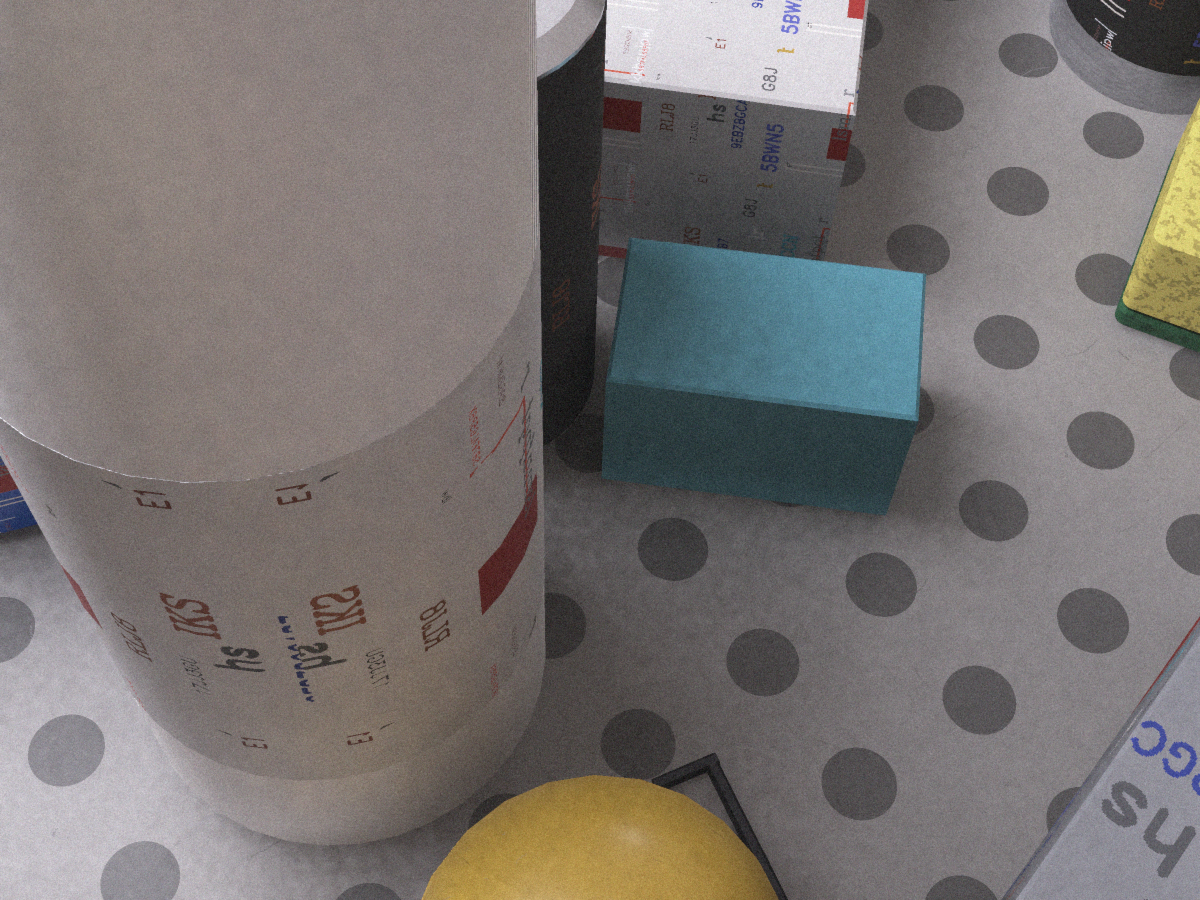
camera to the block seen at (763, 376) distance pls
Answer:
371 millimeters
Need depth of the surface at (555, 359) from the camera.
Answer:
379 millimeters
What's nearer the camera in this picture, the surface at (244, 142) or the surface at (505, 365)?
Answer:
The surface at (244, 142)
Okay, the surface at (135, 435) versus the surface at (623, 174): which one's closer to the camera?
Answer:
The surface at (135, 435)
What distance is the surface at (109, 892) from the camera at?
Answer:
358 millimeters
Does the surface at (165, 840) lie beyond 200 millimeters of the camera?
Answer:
Yes
